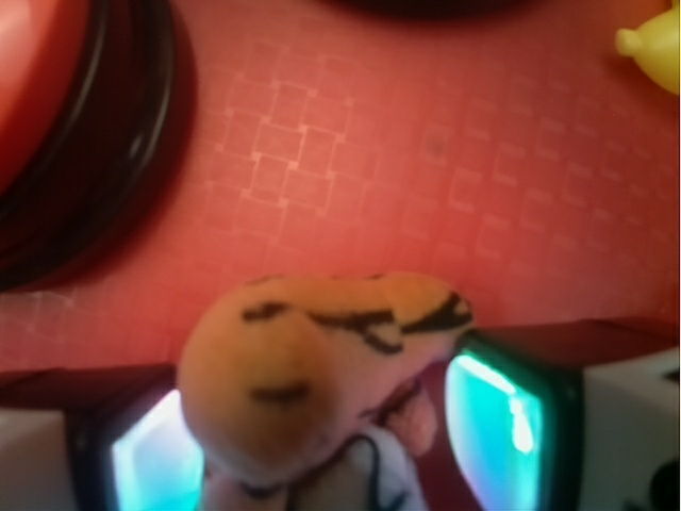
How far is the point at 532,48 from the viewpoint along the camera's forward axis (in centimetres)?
7.8

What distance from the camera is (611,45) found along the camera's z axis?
0.078 metres

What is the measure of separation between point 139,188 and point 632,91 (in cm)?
11.6

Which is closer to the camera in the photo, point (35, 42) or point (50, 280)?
point (35, 42)

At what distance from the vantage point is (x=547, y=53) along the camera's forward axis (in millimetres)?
78

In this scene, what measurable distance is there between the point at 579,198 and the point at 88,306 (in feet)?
0.366

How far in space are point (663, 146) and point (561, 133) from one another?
0.029m

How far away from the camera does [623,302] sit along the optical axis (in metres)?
0.074

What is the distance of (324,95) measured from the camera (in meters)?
0.077

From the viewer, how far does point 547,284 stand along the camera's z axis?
0.075m

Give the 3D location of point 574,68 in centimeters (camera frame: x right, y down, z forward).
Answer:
(6.0, -4.6, 7.8)

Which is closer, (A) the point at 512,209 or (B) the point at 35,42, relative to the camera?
(B) the point at 35,42

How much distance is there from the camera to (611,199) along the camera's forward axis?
7.6 cm

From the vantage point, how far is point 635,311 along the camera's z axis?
7.4 cm

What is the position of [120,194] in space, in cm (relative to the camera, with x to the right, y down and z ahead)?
(-3.7, -1.2, 6.3)

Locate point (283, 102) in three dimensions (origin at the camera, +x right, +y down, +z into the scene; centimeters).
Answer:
(-0.9, -3.5, 7.7)

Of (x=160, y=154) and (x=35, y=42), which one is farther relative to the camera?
(x=160, y=154)

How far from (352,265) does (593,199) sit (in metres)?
0.057

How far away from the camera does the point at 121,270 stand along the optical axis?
7.5 cm

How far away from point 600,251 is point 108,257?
10.9 centimetres

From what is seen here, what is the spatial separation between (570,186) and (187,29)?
94 millimetres
